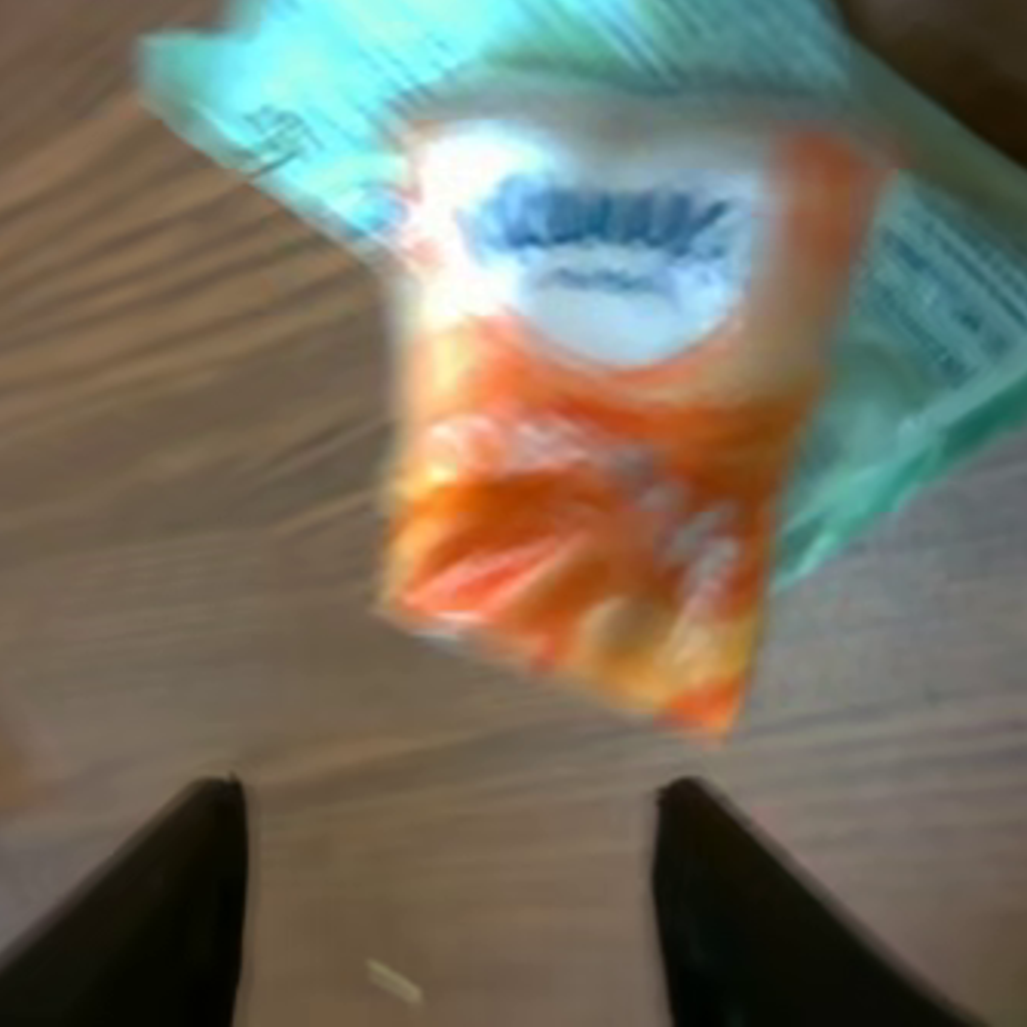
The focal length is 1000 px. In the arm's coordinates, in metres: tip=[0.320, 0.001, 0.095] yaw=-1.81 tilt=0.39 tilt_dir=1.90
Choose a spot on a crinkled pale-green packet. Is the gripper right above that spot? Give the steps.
Crinkled pale-green packet: at (1013, 311)
Going straight down, the gripper lands at: (547, 587)
Error right in the picture ≈ 0.046 m
Error up in the picture ≈ 0.031 m
Picture right, in the arm's axes = (cos(yaw), sin(yaw)) = (cos(-1.81), sin(-1.81)) = (-0.237, -0.972)
Picture up, in the arm's axes = (-sin(yaw), cos(yaw)) = (0.972, -0.237)
Move = error right × picture right + error up × picture up = 0.046 × (-0.237, -0.972) + 0.031 × (0.972, -0.237) = (0.019, -0.052) m
New position = tip + move = (0.320, 0.001) + (0.019, -0.052) = (0.339, -0.051) m
Distance to move = √(0.019² + (-0.052)²) = 0.055 m
Lined up (within 0.02 m)? 0.055 ≥ 0.02, so no
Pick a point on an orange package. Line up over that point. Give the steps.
Orange package: at (629, 240)
Going straight down, the gripper lands at: (547, 587)
Error right in the picture ≈ 0.003 m
Error up in the picture ≈ 0.041 m
Picture right, in the arm's axes = (cos(yaw), sin(yaw)) = (cos(-1.81), sin(-1.81)) = (-0.237, -0.972)
Picture up, in the arm's axes = (-sin(yaw), cos(yaw)) = (0.972, -0.237)
Move = error right × picture right + error up × picture up = 0.003 × (-0.237, -0.972) + 0.041 × (0.972, -0.237) = (0.039, -0.013) m
New position = tip + move = (0.320, 0.001) + (0.039, -0.013) = (0.359, -0.012) m
Distance to move = √(0.039² + (-0.013)²) = 0.041 m
Lined up before moving (within 0.02 m)? 0.041 ≥ 0.02, so no
